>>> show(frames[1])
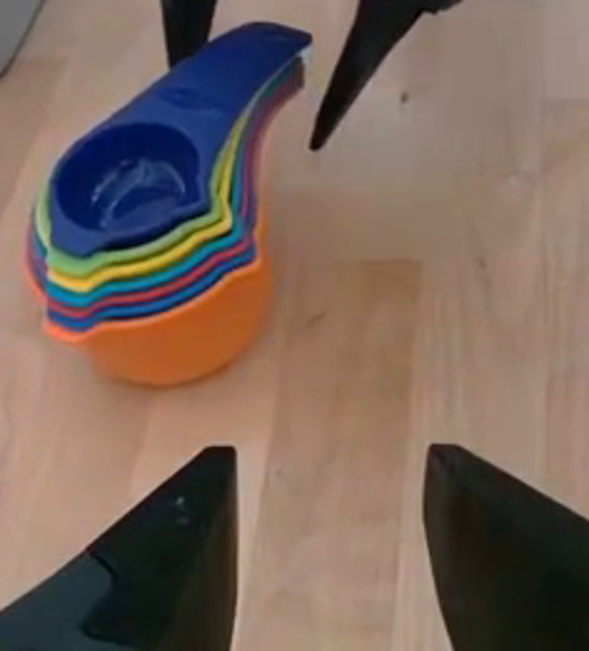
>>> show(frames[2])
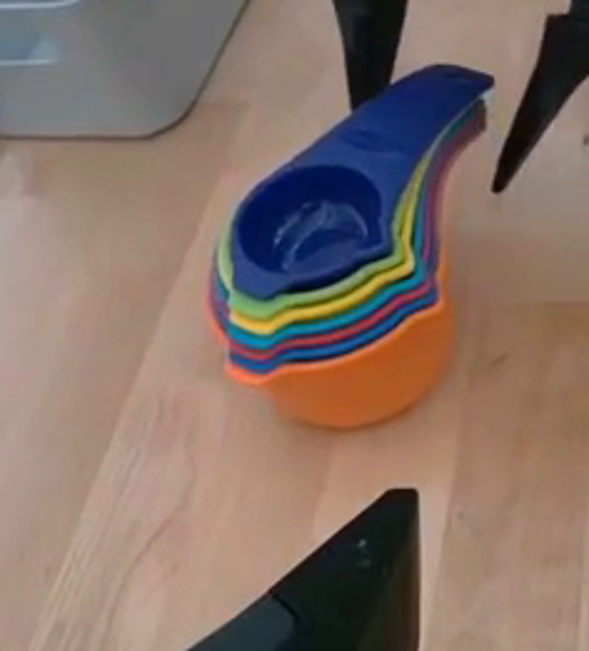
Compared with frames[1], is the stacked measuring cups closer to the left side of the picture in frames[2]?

No.

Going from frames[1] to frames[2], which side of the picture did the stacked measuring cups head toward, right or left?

Right.

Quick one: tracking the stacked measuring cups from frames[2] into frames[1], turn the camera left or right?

Left.

